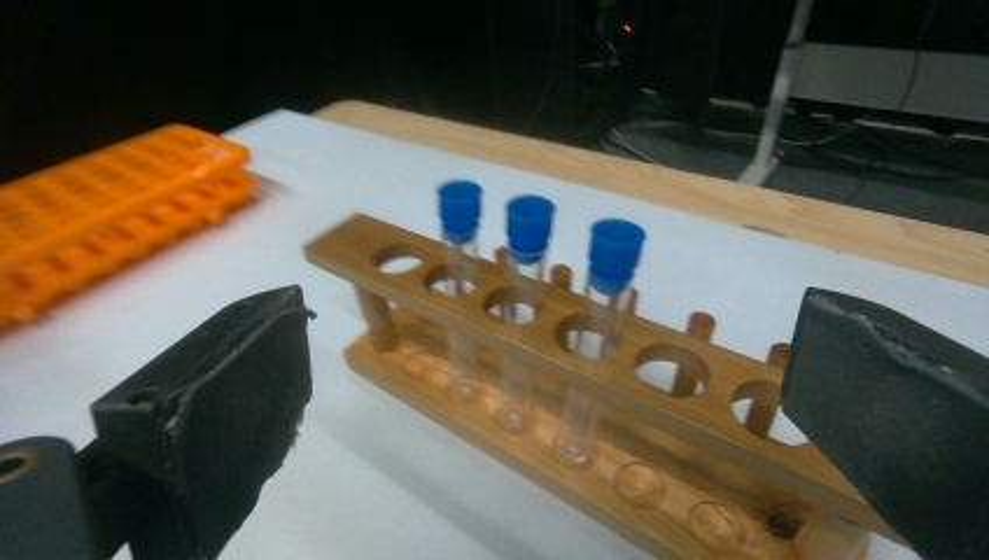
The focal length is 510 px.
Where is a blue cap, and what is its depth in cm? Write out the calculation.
Position in the image: (530, 208)
Edge pixels: (530, 197), (530, 262)
Apparent span = 262 - 197 = 65 px
Physical span ~ 2.2 cm
Depth = focal length * physical span / apparent span = 510 * 2.2 / 65 = 17.3 cm
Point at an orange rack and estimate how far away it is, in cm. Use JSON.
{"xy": [94, 213], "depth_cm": 35.4}
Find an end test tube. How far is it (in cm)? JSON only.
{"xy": [616, 234], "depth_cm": 14.9}
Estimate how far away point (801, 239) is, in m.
0.371
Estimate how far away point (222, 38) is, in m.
1.131
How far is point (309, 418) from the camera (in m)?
0.261
